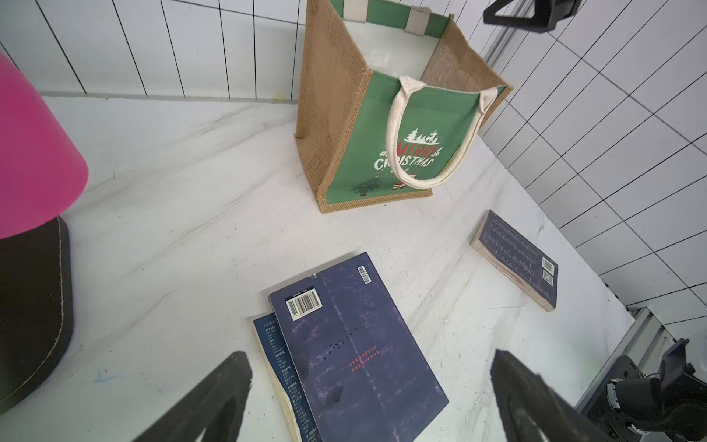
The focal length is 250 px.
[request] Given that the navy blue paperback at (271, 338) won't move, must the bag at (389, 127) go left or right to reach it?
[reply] left
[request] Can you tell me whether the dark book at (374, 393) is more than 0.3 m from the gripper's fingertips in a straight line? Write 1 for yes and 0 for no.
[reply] 0
